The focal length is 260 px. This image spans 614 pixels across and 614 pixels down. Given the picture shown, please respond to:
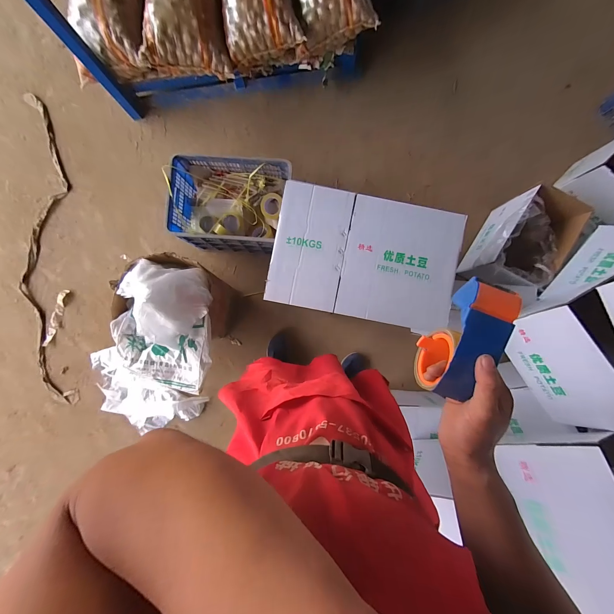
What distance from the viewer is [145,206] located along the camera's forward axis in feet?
4.759

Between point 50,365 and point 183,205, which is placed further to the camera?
point 50,365

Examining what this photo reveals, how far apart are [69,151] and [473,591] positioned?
2179mm

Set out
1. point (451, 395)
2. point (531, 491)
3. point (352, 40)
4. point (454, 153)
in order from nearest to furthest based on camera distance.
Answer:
point (451, 395) < point (531, 491) < point (352, 40) < point (454, 153)

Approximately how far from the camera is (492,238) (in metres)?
1.161

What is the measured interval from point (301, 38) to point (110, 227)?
1301 mm

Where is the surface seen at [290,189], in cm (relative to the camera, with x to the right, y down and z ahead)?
(-5.4, -39.6, 88.2)

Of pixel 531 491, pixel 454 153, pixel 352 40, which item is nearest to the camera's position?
pixel 531 491

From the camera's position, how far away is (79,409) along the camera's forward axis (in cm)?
144.1

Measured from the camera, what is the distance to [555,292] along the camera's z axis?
102.6 centimetres

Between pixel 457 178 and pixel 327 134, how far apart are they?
0.951 metres

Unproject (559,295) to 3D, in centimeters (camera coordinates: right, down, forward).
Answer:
(96.0, -4.5, 99.9)

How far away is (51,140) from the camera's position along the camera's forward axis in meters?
1.445

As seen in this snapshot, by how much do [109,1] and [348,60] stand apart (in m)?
1.068

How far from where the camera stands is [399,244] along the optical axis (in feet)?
2.922

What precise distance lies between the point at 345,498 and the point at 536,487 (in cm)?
80.7

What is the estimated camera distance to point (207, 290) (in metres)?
1.078

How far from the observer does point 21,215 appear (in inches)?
55.92

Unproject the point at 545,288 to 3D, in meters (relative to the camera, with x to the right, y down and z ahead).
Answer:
(0.981, -0.077, 1.080)

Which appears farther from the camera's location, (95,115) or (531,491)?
(95,115)

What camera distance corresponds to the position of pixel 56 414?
4.760 ft

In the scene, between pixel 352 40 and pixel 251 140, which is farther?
pixel 251 140

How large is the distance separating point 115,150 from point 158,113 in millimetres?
308
